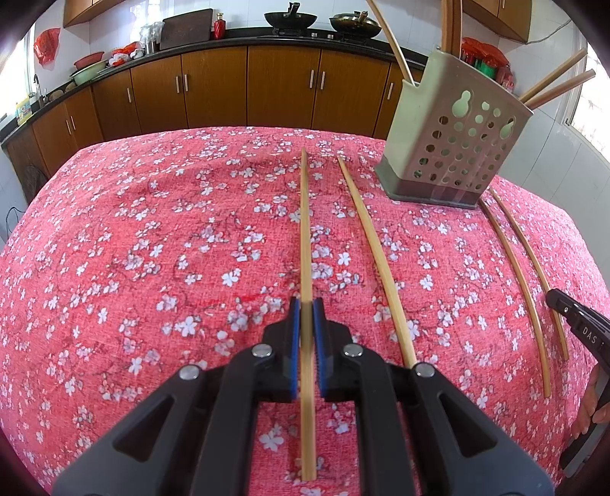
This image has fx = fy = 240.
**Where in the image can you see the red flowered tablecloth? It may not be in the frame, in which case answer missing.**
(152,248)

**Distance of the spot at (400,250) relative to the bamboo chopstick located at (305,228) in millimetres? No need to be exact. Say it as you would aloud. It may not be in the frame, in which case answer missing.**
seventy-two millimetres

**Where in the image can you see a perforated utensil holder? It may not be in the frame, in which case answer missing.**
(457,133)

